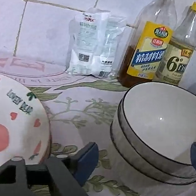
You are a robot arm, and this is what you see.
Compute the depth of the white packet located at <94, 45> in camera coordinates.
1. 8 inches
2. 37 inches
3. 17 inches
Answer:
3. 17 inches
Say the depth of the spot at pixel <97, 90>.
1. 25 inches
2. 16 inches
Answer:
2. 16 inches
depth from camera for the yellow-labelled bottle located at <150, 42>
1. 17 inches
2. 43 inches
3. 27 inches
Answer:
1. 17 inches
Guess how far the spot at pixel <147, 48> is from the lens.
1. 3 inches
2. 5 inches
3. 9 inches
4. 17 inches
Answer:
4. 17 inches
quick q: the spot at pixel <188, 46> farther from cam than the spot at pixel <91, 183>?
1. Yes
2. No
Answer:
1. Yes
